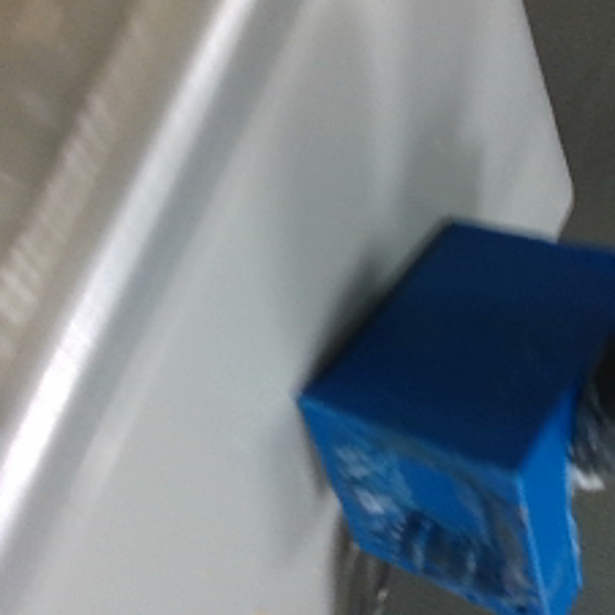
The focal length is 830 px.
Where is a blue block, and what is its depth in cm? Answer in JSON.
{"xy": [477, 412], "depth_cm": 12.2}
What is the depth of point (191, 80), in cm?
8.8
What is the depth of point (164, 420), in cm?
10.2
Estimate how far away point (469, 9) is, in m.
0.135
